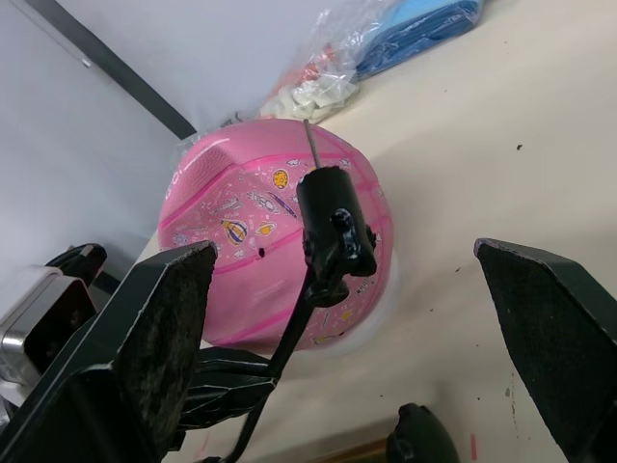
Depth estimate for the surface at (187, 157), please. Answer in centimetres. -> 28.3cm
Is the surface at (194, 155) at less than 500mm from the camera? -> yep
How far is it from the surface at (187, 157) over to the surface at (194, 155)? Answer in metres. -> 0.008m
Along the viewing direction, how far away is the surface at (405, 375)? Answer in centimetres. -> 22.6cm
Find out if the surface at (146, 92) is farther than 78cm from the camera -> yep
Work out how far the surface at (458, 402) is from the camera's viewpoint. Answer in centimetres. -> 19.5cm
